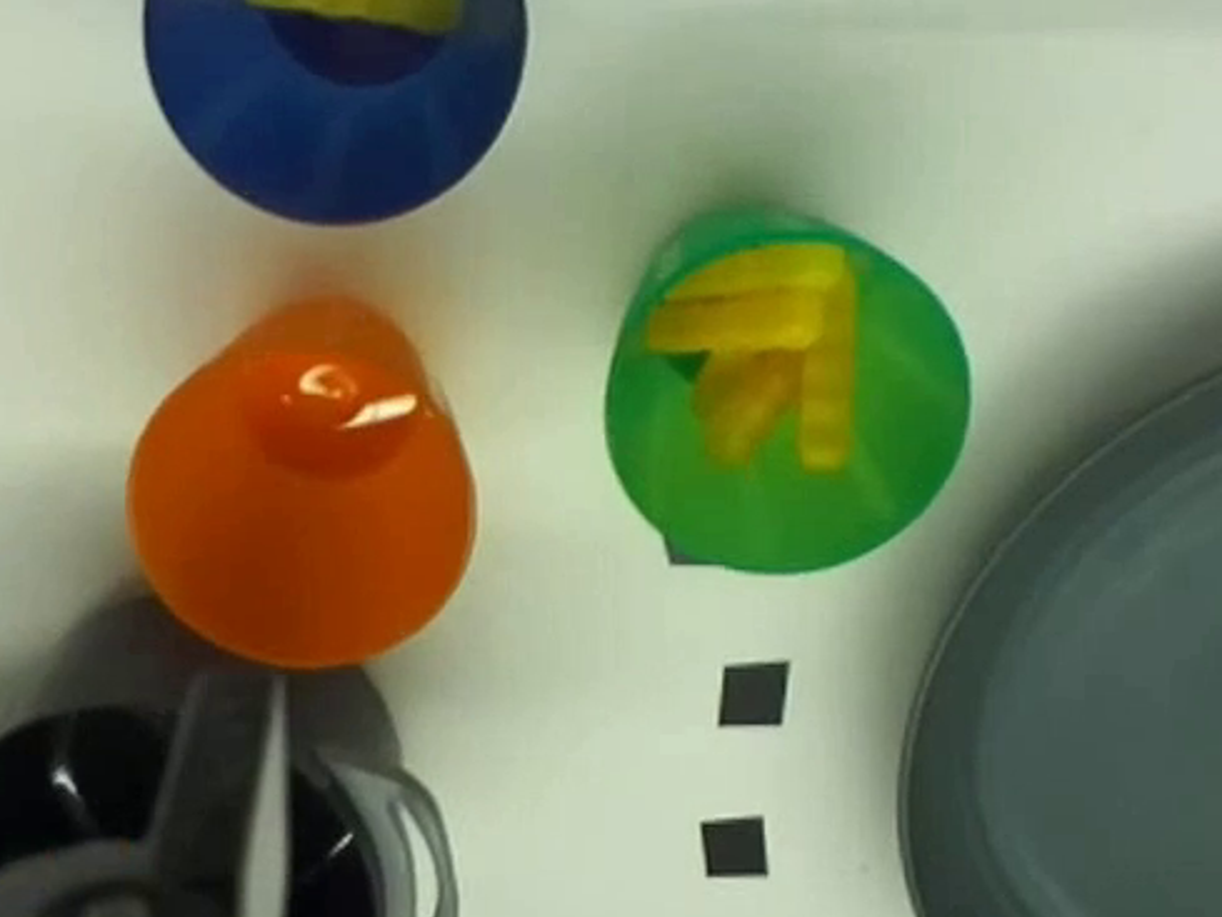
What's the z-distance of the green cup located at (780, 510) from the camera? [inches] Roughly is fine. The depth is 16 in.
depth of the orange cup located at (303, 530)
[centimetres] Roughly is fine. That's 46 cm.
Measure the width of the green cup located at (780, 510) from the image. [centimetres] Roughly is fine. Somewhere near 8 cm.
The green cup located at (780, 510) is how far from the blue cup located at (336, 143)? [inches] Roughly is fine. About 5 in apart.
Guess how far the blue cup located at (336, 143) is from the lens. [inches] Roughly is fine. Close to 17 in.
